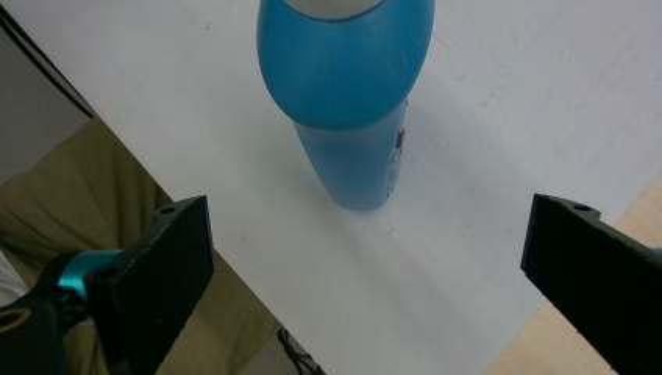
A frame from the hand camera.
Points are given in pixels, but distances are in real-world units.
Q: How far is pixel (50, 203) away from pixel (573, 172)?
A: Approx. 21.1 inches
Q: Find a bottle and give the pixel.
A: (348, 77)
